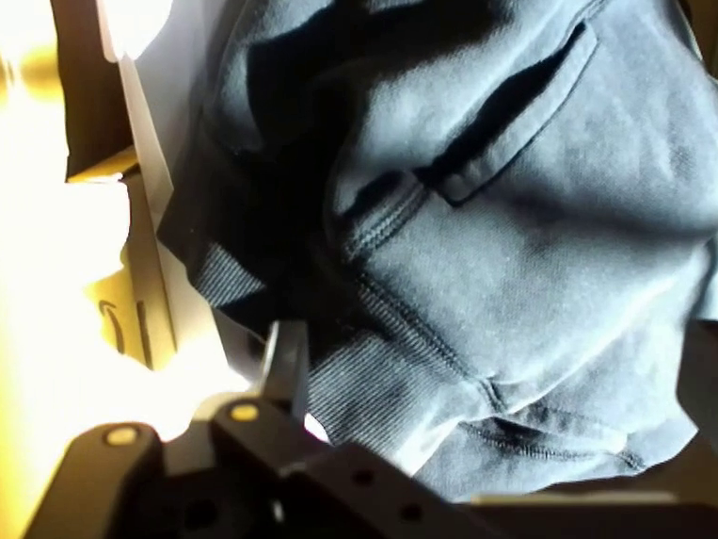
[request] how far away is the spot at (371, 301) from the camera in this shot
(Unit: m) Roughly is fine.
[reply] approx. 0.27 m
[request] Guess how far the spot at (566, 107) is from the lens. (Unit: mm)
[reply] approx. 286 mm
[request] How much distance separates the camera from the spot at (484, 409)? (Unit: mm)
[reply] approx. 293 mm
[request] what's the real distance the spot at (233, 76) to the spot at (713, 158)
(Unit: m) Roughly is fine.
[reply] approx. 0.23 m
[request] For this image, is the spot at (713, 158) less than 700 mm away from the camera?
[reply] yes
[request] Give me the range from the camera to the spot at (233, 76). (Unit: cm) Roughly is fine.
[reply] approx. 28 cm
